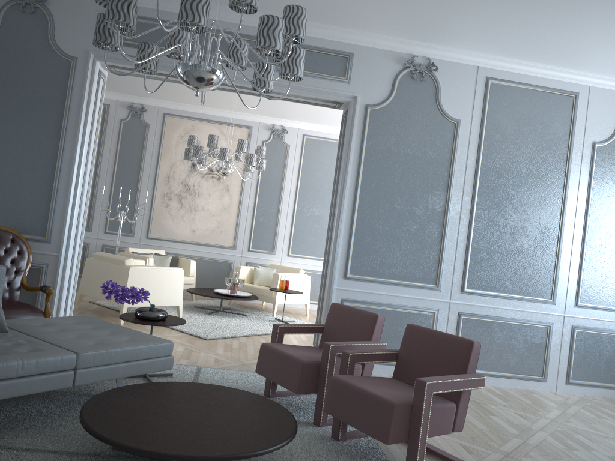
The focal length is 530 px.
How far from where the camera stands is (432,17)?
153 inches

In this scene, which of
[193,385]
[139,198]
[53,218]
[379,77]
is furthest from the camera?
[139,198]

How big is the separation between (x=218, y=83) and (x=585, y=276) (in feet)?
12.0

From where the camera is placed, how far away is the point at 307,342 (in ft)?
17.5

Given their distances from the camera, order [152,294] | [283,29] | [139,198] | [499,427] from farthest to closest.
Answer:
[139,198]
[152,294]
[499,427]
[283,29]

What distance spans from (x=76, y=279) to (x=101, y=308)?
1.58 meters

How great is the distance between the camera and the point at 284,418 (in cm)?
230

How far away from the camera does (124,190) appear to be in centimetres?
765

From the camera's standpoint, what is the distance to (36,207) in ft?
13.3

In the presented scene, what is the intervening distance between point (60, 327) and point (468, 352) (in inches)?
85.4

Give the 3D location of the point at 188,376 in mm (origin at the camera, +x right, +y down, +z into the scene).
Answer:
(-797, 1036, 3561)

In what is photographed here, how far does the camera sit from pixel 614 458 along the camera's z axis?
3042 mm

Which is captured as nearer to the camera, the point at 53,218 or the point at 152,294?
the point at 53,218

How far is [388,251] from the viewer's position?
438 centimetres

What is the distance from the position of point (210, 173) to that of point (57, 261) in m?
3.91

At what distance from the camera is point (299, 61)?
2.56 meters

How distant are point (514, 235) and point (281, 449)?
290 centimetres

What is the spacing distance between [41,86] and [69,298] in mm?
1652

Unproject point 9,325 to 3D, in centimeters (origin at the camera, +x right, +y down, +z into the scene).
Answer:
(-157, 55, 281)

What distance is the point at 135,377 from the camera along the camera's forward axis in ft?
11.0

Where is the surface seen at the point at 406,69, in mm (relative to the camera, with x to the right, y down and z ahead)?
(818, -1258, 4408)

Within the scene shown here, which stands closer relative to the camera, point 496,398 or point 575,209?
point 496,398

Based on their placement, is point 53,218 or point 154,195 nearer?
point 53,218
